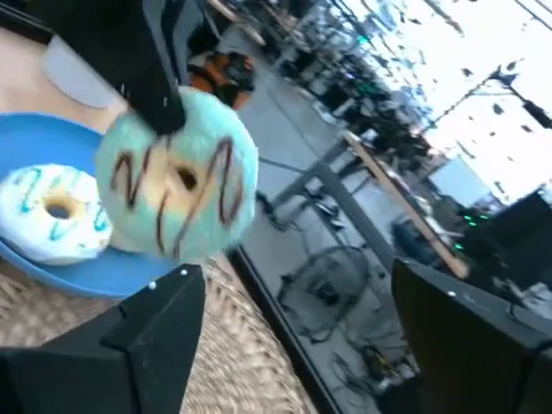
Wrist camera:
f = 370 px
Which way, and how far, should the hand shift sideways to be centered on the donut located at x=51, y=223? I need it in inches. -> 6.3 in to the left
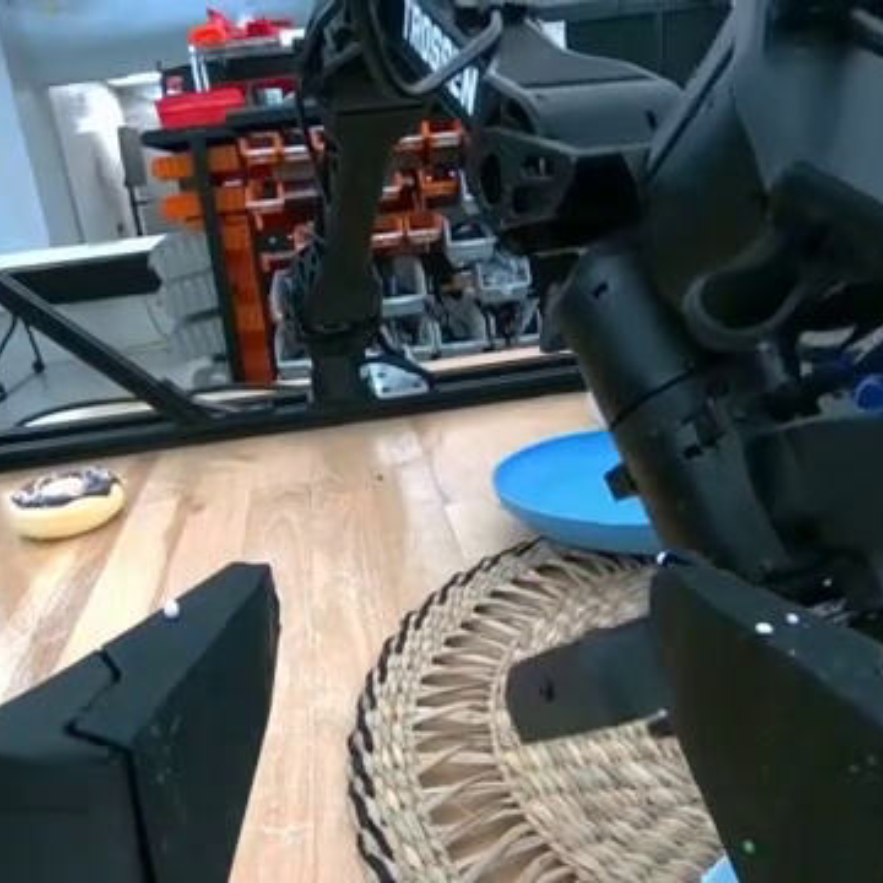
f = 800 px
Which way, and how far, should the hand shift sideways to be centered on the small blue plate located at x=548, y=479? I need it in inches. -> 3.8 in to the right
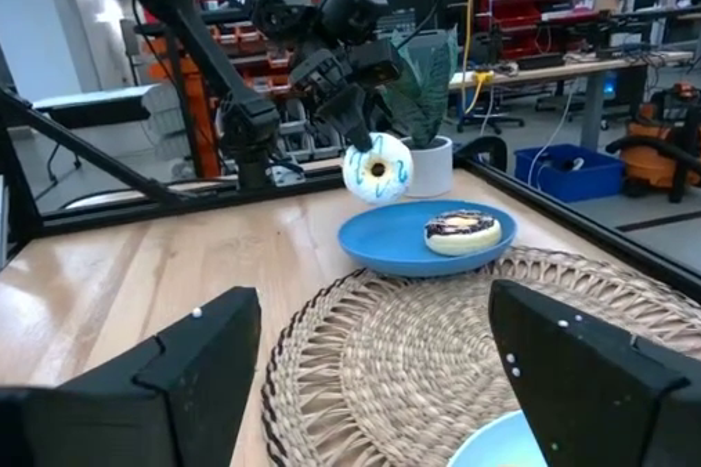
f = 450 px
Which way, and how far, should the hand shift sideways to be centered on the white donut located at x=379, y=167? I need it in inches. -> 1.6 in to the right
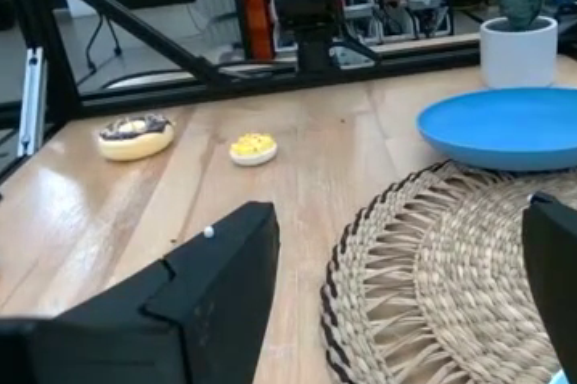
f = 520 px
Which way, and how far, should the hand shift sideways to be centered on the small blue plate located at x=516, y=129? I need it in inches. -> 6.0 in to the right
